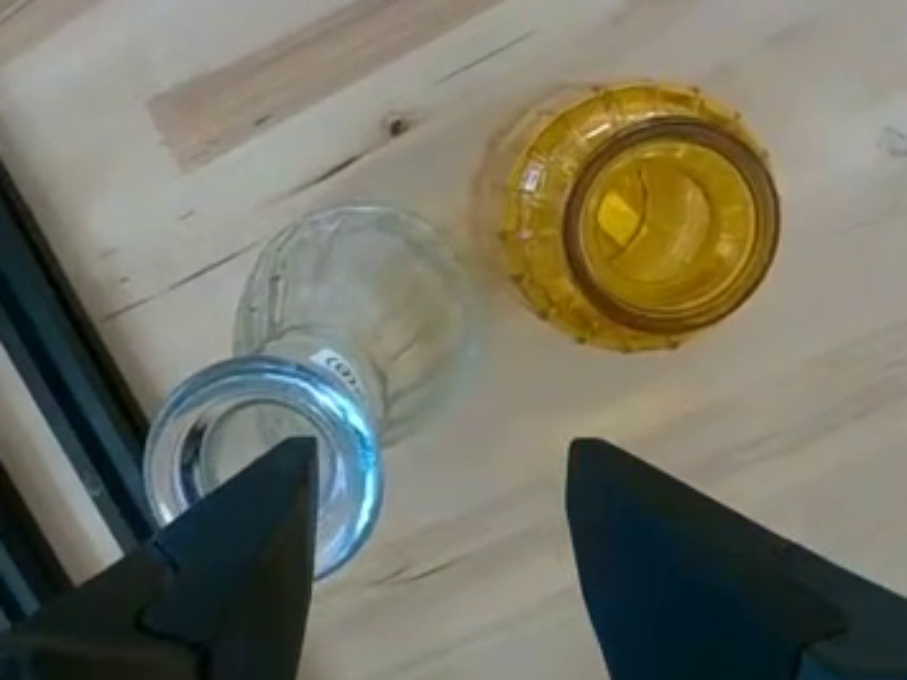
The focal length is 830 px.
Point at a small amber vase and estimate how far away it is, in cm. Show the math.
Pixel: (632, 210)
Endpoints: (519, 289), (746, 132)
Size in the image = sqrt((746 - 519)**2 + (289 - 132)**2) = 276 px
True size ~ 4.7 cm
Distance from the camera = focal length * true size / size in the image = 830 * 4.7 / 276 = 14.1 cm
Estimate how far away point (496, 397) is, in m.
0.26
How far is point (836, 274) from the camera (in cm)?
24.0
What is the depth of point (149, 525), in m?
0.27
